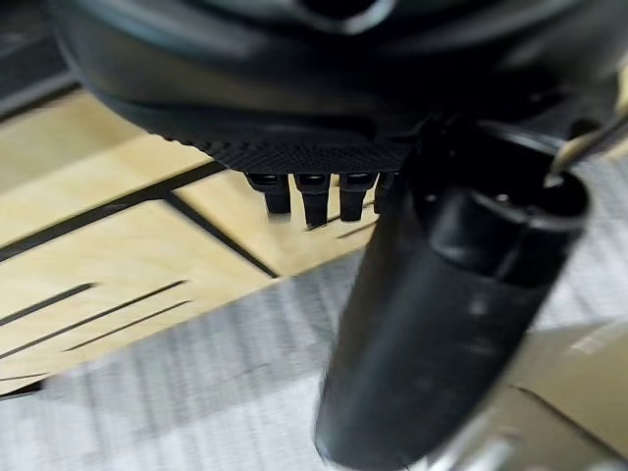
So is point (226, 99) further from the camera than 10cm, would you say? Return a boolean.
False
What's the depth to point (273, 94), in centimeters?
Roughly 5.0cm from the viewpoint.
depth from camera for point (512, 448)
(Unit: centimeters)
The depth is 13.8cm.
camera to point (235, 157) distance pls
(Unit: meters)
Maybe 0.076m.
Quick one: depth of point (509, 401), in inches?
It's about 5.8in away.
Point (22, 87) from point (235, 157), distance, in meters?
Just about 0.084m.
